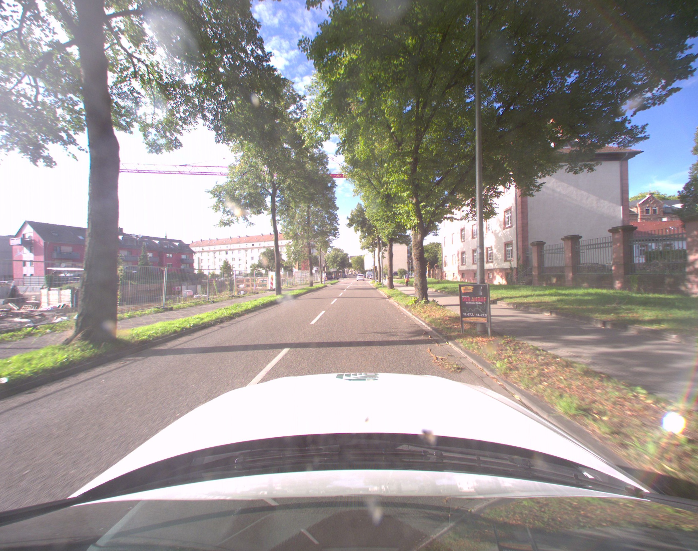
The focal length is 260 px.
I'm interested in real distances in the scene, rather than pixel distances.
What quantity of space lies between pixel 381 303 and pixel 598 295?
31.0 feet

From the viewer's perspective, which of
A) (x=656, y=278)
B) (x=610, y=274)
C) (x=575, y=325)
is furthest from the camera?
(x=610, y=274)

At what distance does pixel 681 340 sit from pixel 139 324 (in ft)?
44.4

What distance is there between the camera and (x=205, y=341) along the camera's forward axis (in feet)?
21.0

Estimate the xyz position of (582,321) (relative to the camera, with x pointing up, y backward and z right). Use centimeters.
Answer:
(-128, -712, 625)

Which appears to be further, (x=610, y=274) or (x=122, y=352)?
(x=610, y=274)

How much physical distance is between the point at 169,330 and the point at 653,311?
44.0 ft

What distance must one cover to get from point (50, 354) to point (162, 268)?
773cm

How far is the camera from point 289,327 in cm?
785

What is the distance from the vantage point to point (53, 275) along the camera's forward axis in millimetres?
44506

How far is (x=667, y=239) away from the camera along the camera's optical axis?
42.4ft

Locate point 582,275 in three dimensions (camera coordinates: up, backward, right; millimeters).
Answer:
(-110, -17569, 15353)

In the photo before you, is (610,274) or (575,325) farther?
(610,274)

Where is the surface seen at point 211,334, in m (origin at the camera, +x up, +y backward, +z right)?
(-1.63, -7.10, -3.87)

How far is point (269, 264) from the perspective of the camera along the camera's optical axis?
79.9 meters

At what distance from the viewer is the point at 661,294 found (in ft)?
38.3

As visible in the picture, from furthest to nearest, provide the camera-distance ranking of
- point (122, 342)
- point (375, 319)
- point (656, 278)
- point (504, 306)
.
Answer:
point (656, 278) → point (504, 306) → point (375, 319) → point (122, 342)

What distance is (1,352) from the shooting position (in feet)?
17.6

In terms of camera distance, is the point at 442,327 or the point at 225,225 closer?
the point at 442,327

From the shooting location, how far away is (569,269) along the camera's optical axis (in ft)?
61.1

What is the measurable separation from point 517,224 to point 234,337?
86.7 ft

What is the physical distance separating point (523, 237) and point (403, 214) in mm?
17187

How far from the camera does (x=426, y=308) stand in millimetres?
10033
